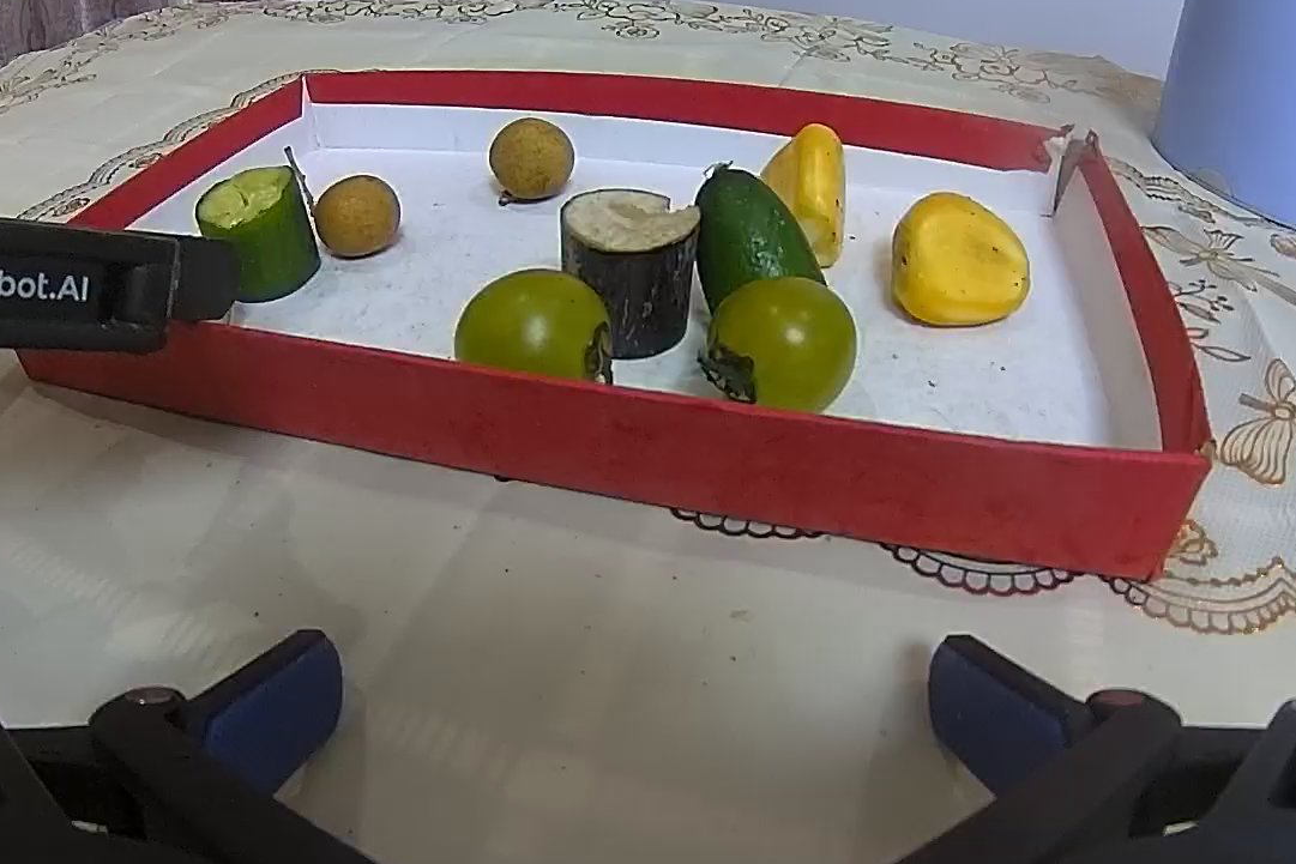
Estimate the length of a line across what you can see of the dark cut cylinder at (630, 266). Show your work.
Actual size ≈ 4.5 cm
Edges: (630, 189), (630, 358)
Size in pixels = 358 - 189 = 169 px
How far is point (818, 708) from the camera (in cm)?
14.8
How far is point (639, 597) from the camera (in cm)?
16.9
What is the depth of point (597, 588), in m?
0.170
